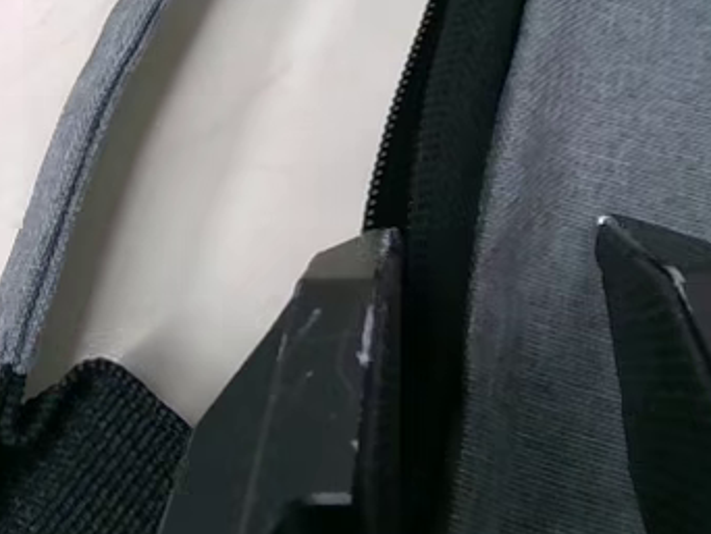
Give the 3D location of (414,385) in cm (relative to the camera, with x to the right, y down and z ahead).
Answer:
(0.7, 1.3, 9.1)

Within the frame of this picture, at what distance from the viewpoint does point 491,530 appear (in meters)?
0.093

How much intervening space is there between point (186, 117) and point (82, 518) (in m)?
0.053

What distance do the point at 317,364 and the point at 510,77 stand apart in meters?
0.049

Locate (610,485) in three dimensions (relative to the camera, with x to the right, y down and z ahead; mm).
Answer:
(30, 25, 94)

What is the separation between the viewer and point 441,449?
0.093 m

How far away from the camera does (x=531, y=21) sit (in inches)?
3.93

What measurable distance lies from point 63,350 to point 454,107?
5.9 centimetres

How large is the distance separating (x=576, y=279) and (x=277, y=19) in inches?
2.32

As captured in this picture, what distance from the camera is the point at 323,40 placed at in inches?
4.74

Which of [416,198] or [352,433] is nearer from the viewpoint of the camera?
[352,433]

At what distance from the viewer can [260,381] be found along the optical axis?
0.228 ft

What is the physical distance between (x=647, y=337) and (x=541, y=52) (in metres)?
0.041

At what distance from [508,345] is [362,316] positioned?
0.093 feet

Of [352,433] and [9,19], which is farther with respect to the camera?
[9,19]

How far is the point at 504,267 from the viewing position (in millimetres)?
97

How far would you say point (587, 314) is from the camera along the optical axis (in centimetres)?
9.7

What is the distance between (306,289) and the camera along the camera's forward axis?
0.258 feet

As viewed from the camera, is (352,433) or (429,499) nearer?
(352,433)

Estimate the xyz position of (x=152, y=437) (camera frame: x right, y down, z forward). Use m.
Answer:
(-0.023, 0.019, 0.096)

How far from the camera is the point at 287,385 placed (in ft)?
0.224
